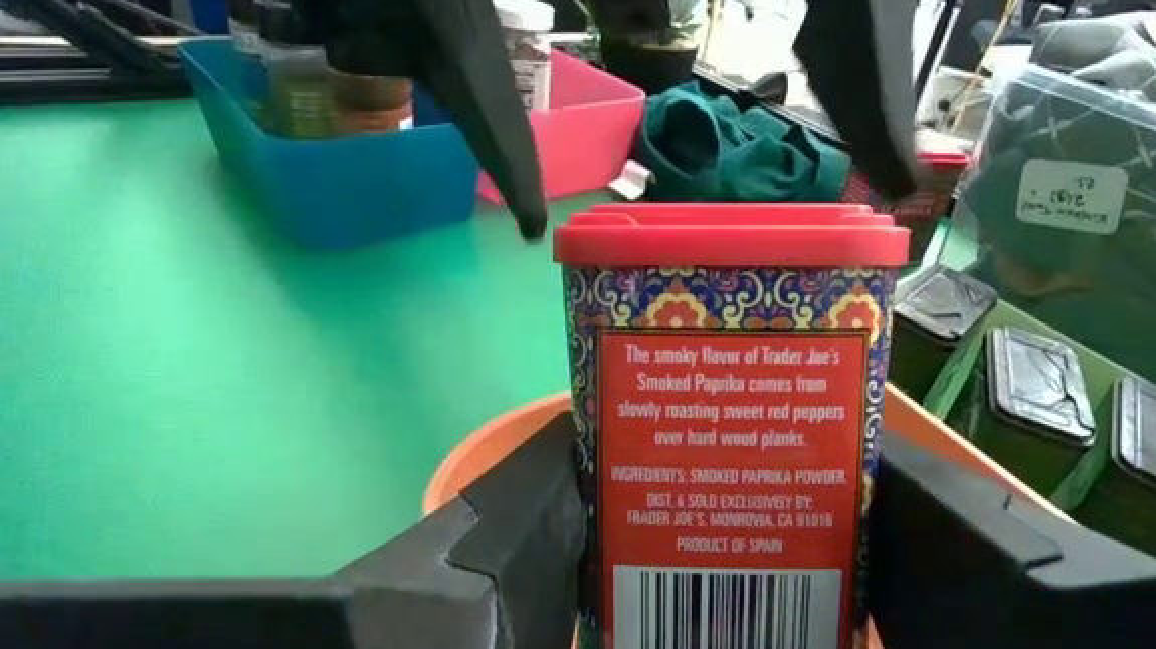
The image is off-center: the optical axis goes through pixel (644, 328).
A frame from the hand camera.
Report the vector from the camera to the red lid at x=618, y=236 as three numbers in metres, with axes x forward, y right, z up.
(0.077, -0.004, 0.011)
